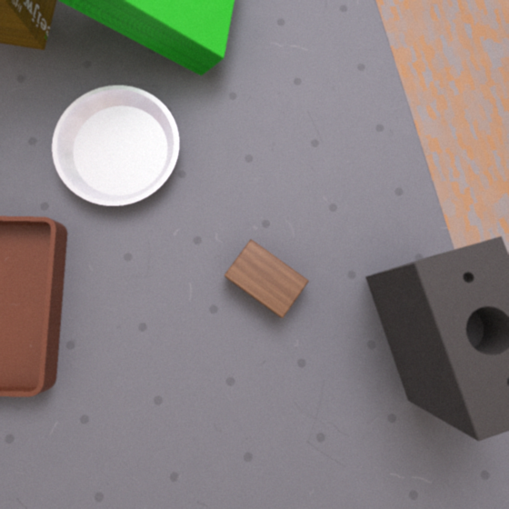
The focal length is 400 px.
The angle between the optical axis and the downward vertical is 8 deg.
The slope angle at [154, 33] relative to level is 90 deg.
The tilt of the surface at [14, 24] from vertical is 0 deg.
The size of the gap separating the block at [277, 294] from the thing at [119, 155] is 7 cm.
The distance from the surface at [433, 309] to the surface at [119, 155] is 21 cm.
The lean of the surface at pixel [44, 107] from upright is 90 deg.
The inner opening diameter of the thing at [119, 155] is 7 cm.
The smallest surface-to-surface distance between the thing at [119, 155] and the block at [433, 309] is 14 cm.
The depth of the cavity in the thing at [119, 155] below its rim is 1 cm.
